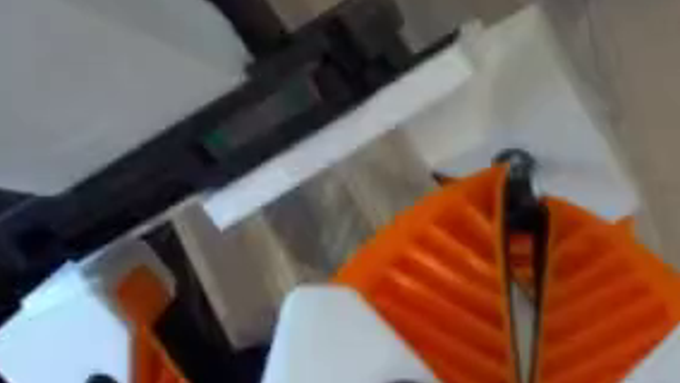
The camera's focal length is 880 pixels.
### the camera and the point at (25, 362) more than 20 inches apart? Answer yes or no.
no

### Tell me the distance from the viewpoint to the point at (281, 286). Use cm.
about 44.0 centimeters

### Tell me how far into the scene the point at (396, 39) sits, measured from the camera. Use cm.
about 20.1 centimeters

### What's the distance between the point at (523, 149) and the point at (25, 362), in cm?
about 15.0 centimeters

